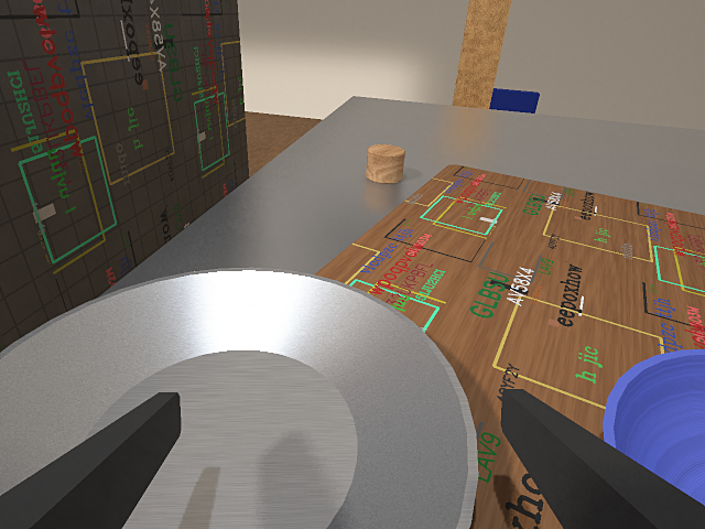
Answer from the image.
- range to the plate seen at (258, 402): 17.2cm
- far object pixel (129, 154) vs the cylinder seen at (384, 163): pixel (129, 154)
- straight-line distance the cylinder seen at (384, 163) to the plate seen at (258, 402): 27.3cm
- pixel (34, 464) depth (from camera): 14.0cm
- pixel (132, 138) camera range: 55.3cm
